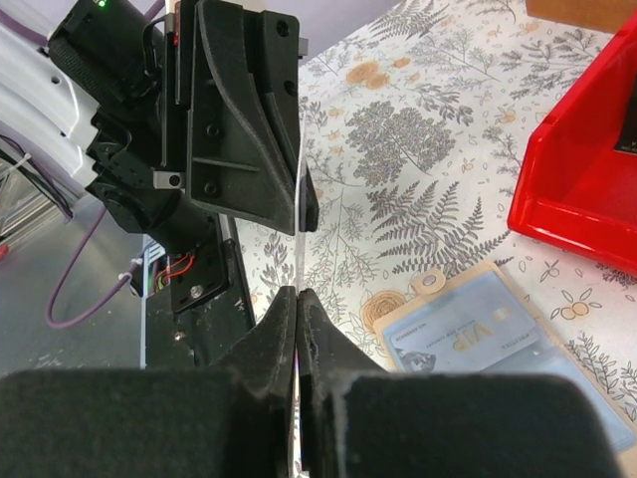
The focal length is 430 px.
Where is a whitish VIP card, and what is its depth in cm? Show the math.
Position in the image: (474, 326)
Edge pixels: (397, 367), (518, 302)
Apparent span = sqrt((518 - 397)^2 + (367 - 302)^2) = 137 px
Physical span: about 9.5 cm
Distance = focal length * physical span / apparent span = 430 * 9.5 / 137 = 29.8 cm
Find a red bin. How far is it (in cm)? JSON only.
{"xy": [623, 208], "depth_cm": 30.5}
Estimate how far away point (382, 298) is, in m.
0.359
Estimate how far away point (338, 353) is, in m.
0.087
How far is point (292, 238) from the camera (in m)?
0.452
